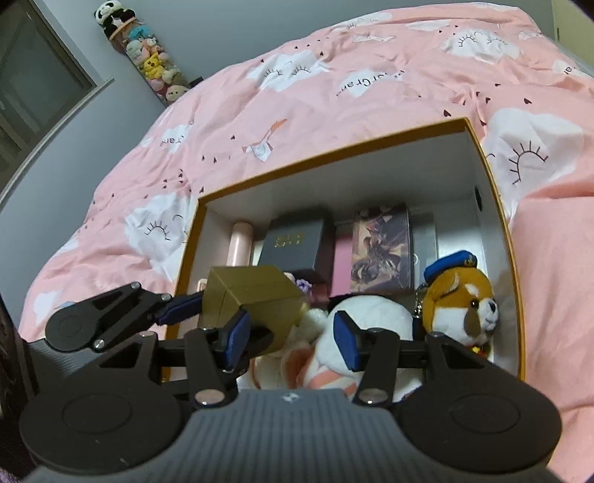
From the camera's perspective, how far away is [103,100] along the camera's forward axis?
139.8 centimetres

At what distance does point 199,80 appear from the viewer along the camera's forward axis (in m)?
1.882

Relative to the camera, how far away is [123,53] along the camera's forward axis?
58.28 inches

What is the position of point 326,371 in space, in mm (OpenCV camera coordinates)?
(27, 94, 203)

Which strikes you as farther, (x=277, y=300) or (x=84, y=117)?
(x=84, y=117)

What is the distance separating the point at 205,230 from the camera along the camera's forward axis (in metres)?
0.324

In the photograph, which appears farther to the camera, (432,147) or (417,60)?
(417,60)

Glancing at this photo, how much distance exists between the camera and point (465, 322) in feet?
0.537

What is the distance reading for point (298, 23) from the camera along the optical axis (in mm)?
1455

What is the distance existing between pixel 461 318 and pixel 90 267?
0.648 m

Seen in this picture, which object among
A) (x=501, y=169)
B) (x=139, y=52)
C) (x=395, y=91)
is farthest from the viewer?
(x=139, y=52)

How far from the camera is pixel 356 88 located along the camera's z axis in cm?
49.9

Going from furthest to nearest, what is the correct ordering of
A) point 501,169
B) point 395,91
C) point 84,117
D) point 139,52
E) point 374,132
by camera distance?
1. point 139,52
2. point 84,117
3. point 395,91
4. point 374,132
5. point 501,169

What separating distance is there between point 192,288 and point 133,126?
197.7 cm

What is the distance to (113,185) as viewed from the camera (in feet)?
2.511

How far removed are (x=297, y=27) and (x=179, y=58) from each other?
3.127 feet

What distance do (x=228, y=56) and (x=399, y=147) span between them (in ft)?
6.941

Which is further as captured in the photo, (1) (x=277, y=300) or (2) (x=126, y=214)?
(2) (x=126, y=214)

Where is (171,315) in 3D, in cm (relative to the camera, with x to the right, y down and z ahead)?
(-8.5, 4.6, 18.1)

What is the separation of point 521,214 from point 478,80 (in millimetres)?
352

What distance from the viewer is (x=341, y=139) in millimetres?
349

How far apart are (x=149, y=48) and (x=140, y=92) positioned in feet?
1.231

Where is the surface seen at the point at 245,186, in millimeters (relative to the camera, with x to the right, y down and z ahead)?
(-50, -67, 287)
